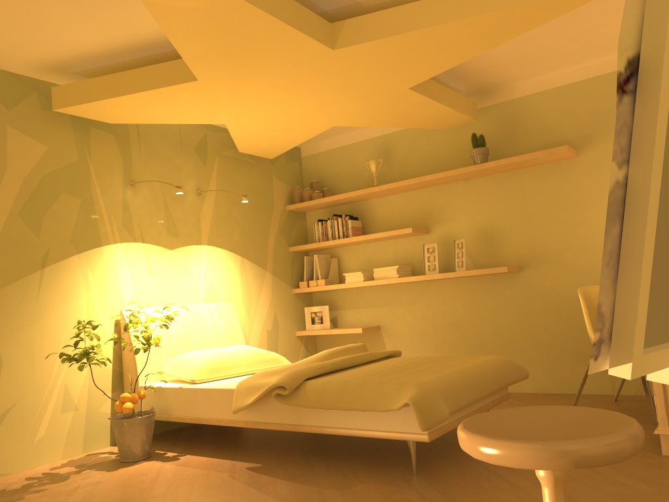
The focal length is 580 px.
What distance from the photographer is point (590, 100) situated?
4253mm

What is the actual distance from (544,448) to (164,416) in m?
3.07

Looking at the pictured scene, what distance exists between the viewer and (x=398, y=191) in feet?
16.6

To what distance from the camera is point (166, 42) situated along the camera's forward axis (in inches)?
133

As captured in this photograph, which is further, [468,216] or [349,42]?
[468,216]

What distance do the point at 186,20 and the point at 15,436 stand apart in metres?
2.52

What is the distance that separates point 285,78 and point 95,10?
1.06 meters

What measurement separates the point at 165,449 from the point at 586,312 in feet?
9.02

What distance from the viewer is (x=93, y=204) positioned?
155 inches

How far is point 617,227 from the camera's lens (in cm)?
51

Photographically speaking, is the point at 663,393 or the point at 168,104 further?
the point at 168,104

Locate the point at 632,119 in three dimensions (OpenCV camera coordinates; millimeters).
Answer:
(262, -116, 511)

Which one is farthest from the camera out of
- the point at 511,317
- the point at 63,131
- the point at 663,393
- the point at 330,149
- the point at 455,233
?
the point at 330,149

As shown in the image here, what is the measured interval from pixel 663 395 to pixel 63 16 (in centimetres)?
347

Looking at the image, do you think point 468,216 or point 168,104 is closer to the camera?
point 168,104

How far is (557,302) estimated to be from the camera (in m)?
4.36

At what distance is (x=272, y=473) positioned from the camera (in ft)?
9.46

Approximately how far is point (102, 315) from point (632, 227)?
3858 millimetres

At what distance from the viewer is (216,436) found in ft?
12.6

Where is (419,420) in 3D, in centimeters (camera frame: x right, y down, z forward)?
(36, 73, 249)

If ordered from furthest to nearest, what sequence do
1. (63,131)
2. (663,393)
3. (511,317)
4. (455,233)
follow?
1. (455,233)
2. (511,317)
3. (63,131)
4. (663,393)

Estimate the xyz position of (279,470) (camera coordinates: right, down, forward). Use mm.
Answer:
(-275, 1107, 2918)

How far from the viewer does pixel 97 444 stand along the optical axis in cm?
375
